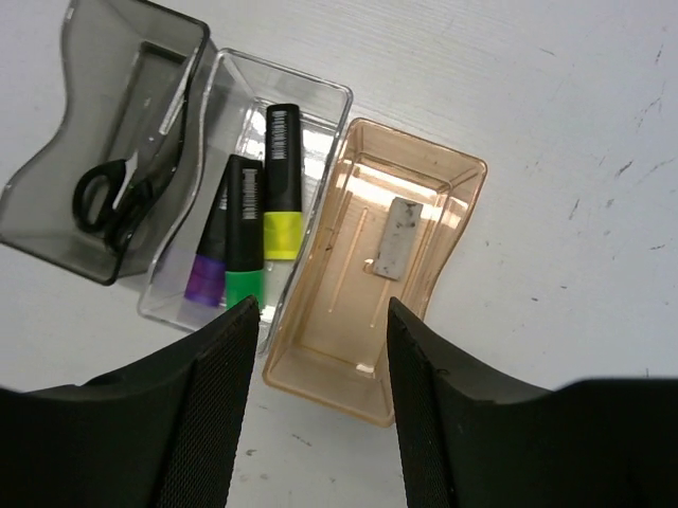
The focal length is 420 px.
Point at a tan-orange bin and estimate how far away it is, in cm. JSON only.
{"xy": [445, 191], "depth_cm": 29.1}
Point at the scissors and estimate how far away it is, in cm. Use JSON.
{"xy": [111, 195], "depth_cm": 28.3}
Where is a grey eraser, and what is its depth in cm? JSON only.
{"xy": [395, 238], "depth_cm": 28.4}
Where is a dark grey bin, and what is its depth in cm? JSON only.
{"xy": [64, 159], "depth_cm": 28.5}
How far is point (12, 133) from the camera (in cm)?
30.1
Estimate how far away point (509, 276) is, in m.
0.293
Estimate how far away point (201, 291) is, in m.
0.285
